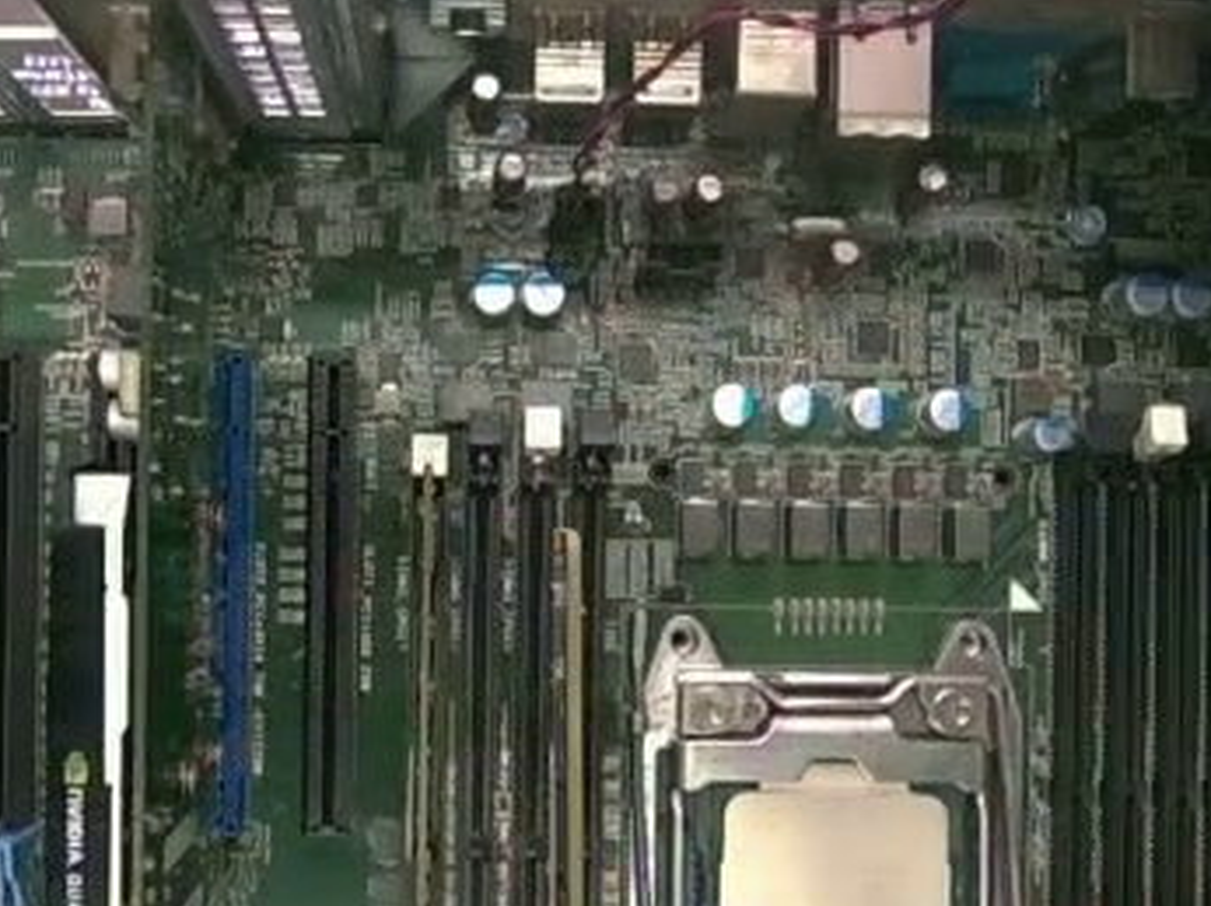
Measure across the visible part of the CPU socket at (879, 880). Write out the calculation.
Actual size ≈ 7.1 cm
Opposite edges: (649, 877), (1017, 882)
Size in the image = sqrt((1017 - 649)^2 + (882 - 877)^2) = 368 px
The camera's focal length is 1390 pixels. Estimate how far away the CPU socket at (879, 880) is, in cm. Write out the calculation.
Distance from the camera = focal length * actual size / size in the image = 1390 * 7.1 / 368 = 26.8 cm
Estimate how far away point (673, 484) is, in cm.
26.9
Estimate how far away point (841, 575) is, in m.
0.269
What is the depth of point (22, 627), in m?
0.263
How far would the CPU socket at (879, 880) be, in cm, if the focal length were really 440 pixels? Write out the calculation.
Distance from the camera = focal length * actual size / size in the image = 440 * 7.1 / 368 = 8.5 cm
